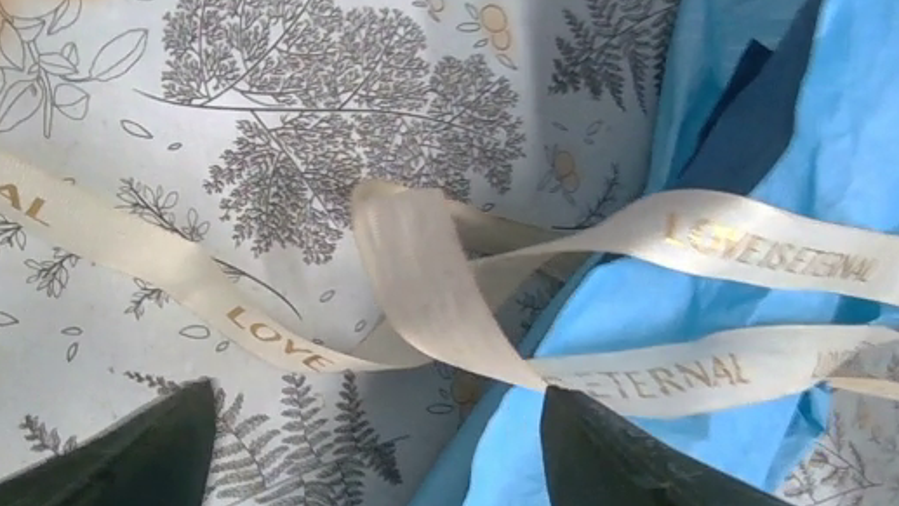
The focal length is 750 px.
Input: From the tips of the fingers, how far is it to the cream ribbon? (Unit: mm)
Output: 120
